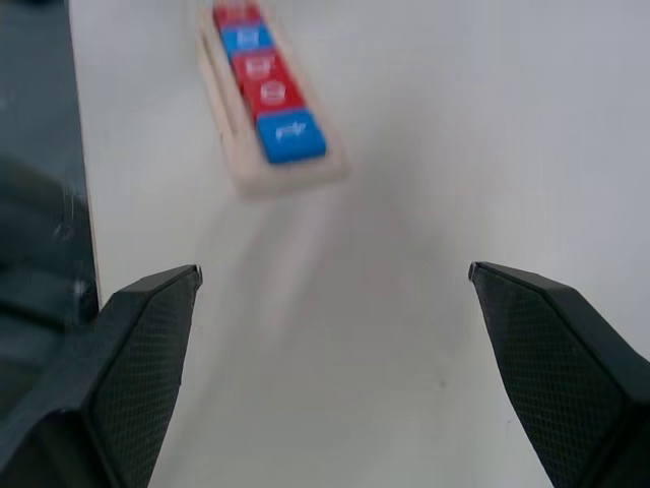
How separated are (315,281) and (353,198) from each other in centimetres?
5.3

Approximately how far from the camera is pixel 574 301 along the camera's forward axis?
73mm

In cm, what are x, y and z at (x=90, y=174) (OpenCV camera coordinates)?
(-11.7, -3.6, 20.4)

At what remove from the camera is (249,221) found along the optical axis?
200 millimetres

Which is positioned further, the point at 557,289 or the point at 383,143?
the point at 383,143

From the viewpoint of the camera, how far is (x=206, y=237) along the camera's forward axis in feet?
0.627

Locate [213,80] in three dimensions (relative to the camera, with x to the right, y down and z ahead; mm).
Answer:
(-62, -95, 233)

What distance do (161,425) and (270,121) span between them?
16.6cm

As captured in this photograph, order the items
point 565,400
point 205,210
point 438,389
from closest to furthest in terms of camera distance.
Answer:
point 565,400 → point 438,389 → point 205,210

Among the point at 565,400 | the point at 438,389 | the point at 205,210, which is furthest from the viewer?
the point at 205,210

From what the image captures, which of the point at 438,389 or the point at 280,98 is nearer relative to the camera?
the point at 438,389

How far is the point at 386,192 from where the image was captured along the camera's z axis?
0.696 feet

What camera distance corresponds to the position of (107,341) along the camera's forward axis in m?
0.063

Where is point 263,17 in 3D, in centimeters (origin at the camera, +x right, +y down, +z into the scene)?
(-3.7, -14.8, 26.1)

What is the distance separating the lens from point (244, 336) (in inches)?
6.33

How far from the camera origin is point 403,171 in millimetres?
222

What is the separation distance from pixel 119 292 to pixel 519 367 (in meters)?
0.080

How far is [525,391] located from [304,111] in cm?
17.8

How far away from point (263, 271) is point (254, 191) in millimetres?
46

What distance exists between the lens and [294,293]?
0.177m

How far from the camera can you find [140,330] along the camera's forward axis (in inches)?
2.67

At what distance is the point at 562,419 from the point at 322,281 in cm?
12.1

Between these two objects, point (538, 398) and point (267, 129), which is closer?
point (538, 398)
